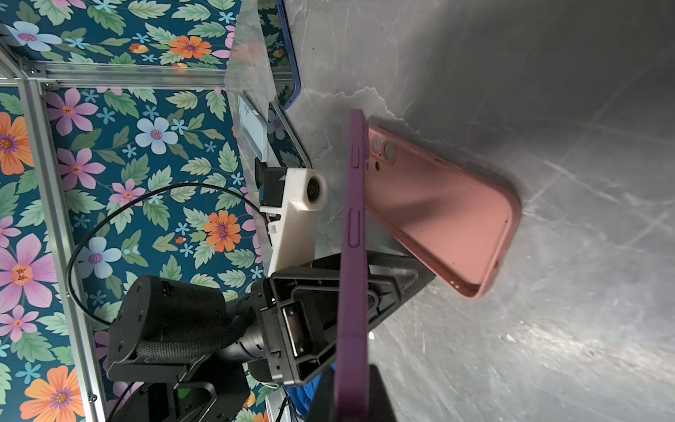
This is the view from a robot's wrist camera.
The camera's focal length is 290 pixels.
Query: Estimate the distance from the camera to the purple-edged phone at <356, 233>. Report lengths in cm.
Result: Its depth is about 10.4 centimetres.
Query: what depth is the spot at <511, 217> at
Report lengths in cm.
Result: The depth is 15.6 centimetres.
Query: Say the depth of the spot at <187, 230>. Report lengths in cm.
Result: The spot at <187, 230> sits about 76.2 centimetres away.
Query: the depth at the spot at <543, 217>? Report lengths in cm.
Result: Depth: 15.0 centimetres.
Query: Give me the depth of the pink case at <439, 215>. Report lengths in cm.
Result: 20.5 centimetres, roughly.
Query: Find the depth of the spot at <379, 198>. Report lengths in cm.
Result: About 26.1 centimetres from the camera.
